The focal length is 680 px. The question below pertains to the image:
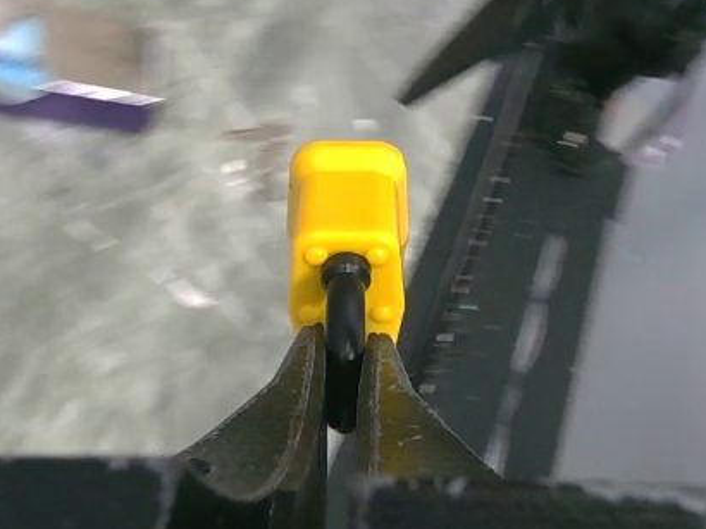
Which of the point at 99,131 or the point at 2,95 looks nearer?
the point at 2,95

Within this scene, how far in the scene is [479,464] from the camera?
8.0 centimetres

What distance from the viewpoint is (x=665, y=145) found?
2.066ft

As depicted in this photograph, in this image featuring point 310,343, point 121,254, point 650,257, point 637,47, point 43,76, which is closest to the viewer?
point 310,343

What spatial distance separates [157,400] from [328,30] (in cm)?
28.4

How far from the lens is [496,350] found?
47.0 cm

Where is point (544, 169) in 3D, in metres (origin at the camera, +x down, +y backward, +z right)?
(-0.077, -0.545, 0.157)

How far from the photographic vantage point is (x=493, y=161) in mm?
529

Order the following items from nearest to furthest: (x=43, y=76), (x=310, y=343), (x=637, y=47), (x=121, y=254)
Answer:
1. (x=310, y=343)
2. (x=43, y=76)
3. (x=121, y=254)
4. (x=637, y=47)

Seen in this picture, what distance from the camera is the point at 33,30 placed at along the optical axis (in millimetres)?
346

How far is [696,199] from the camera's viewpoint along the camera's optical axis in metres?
0.635

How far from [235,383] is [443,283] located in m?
0.168

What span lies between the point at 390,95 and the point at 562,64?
0.182 m

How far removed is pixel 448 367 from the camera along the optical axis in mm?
450

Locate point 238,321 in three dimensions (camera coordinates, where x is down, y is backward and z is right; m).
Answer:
(0.033, -0.393, -0.066)

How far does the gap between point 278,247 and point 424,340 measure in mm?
118

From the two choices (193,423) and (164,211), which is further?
(164,211)

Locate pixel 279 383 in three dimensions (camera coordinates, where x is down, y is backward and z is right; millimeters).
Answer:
(19, -111, -12)

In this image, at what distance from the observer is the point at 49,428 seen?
0.334 metres

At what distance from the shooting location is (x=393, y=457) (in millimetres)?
82

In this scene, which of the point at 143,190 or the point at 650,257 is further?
the point at 650,257

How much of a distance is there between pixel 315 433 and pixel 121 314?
0.297 m

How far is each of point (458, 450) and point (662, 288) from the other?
0.550m
